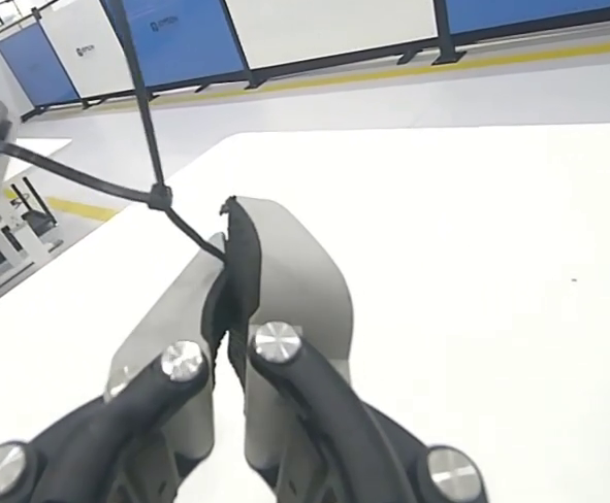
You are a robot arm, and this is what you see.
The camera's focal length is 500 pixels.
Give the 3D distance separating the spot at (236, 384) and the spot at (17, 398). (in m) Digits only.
0.222
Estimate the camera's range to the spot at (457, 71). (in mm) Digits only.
2253
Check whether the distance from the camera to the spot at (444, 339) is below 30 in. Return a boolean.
true
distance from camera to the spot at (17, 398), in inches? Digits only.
15.5
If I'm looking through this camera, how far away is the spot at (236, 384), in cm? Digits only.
34.2
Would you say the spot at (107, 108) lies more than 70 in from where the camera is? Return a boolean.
true
